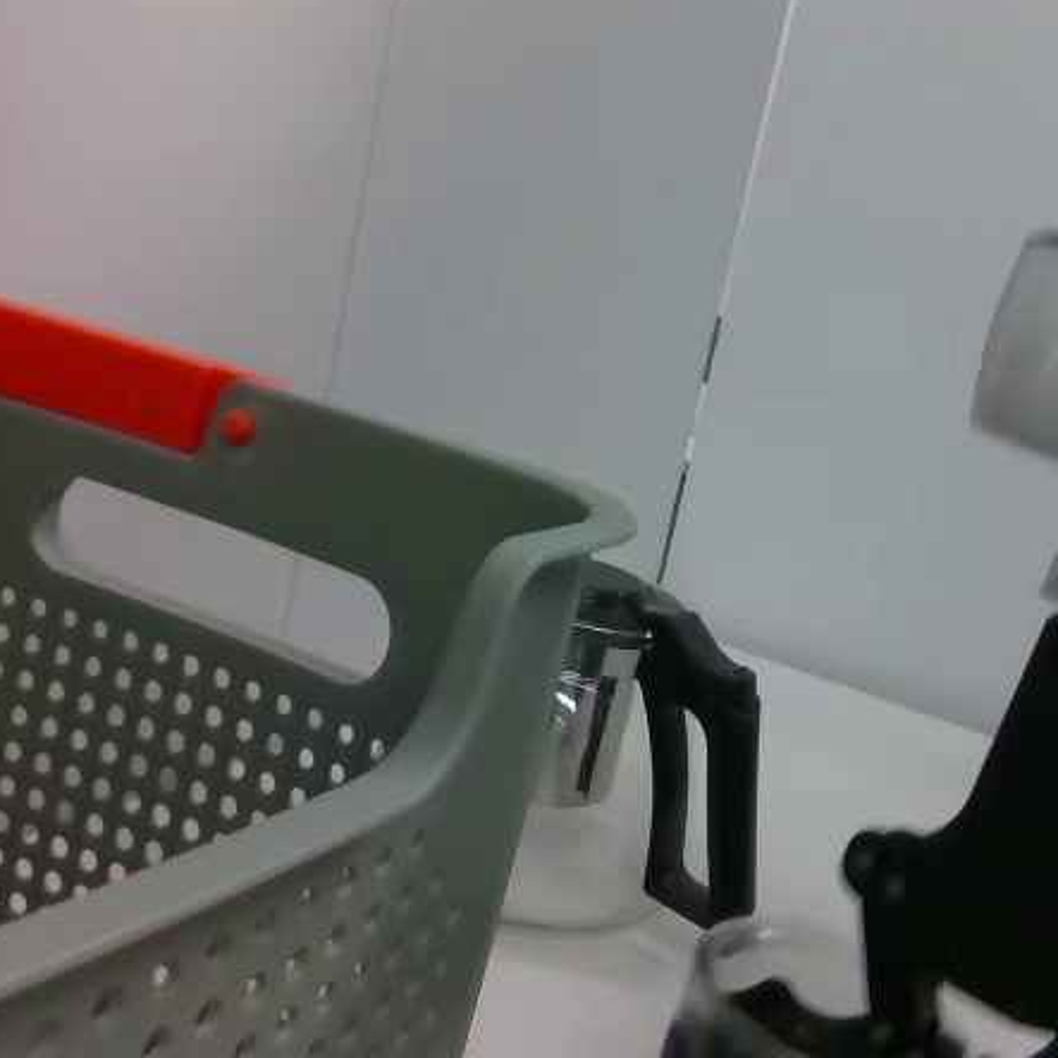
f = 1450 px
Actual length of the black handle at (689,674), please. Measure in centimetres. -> 10 centimetres.
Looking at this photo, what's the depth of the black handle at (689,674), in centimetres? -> 50 centimetres.
